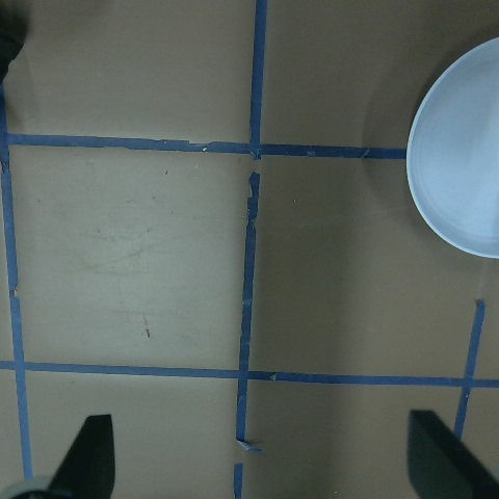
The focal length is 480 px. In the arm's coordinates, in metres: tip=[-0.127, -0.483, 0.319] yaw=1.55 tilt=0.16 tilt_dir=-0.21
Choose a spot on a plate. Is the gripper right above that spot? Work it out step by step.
Plate: pixel (469, 197)
Spot straight below the gripper: (241, 223)
Error right in the picture ≈ 0.219 m
Error up in the picture ≈ 0.027 m
Picture right, in the arm's axes = (cos(yaw), sin(yaw)) = (cos(1.55), sin(1.55)) = (0.021, 1.000)
Picture up, in the arm's axes = (-sin(yaw), cos(yaw)) = (-1.000, 0.021)
Move = error right * picture right + error up * picture up = 0.219 * (0.021, 1.000) + 0.027 * (-1.000, 0.021) = (-0.022, 0.220) m
Goal = tip + move = (-0.127, -0.483) + (-0.022, 0.220) = (-0.149, -0.263) m
Length of the move = sqrt((-0.022)^2 + 0.220^2) = 0.221 m
Lined up (within 0.02 m)? 0.221 >= 0.02, so no
